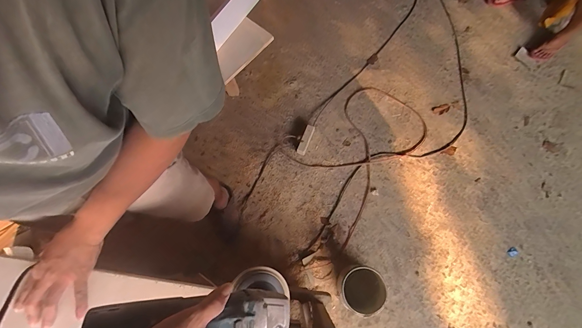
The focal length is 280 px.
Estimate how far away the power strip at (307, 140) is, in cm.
145.0
